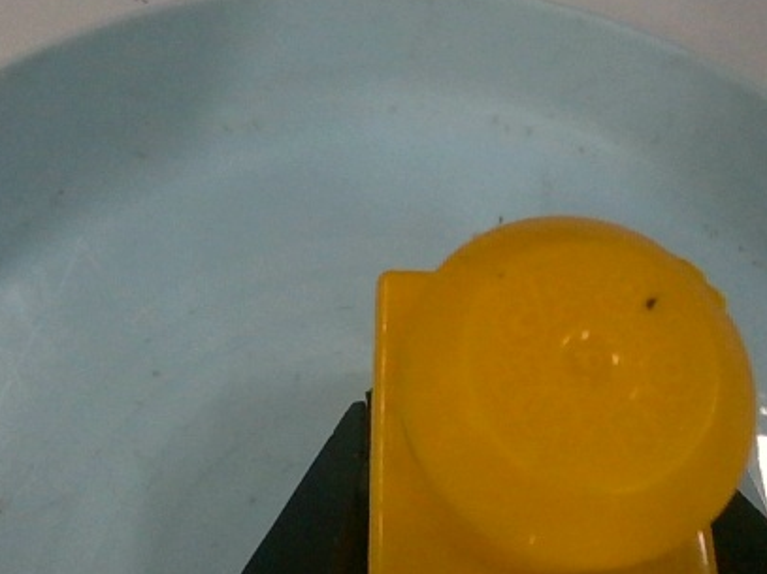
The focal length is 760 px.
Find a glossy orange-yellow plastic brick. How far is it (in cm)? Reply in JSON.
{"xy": [560, 437], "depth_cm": 6.0}
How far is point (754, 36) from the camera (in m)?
0.151
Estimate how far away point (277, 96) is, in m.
0.123
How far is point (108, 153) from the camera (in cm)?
11.6
